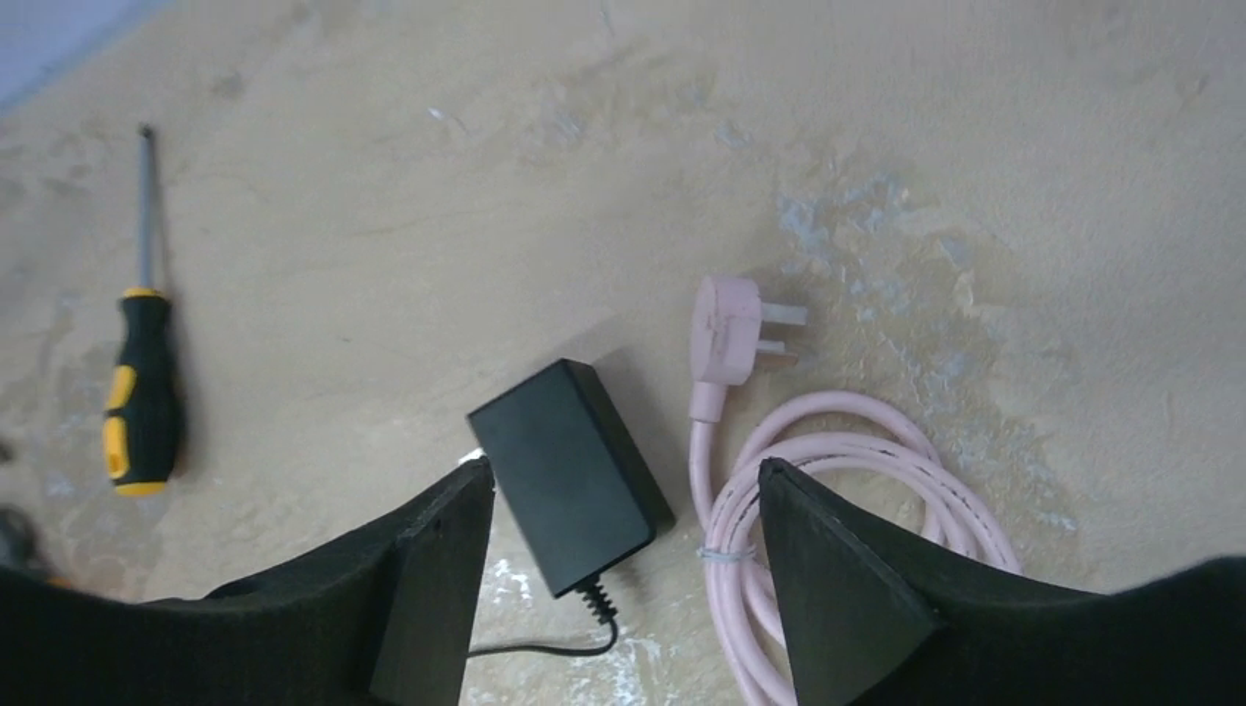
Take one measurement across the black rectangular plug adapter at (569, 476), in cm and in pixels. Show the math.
Physical span: about 7.0 cm
Edges: (520, 384), (617, 563)
Span in the image = sqrt((617 - 520)^2 + (563 - 384)^2) = 204 px
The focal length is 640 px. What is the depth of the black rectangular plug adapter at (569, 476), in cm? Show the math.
Depth = focal length * physical span / span in the image = 640 * 7.0 / 204 = 22.0 cm
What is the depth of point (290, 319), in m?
0.305
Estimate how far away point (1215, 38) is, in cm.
19.7
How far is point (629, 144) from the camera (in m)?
0.257
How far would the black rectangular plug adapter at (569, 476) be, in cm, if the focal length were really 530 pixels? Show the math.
Depth = focal length * physical span / span in the image = 530 * 7.0 / 204 = 18.2 cm
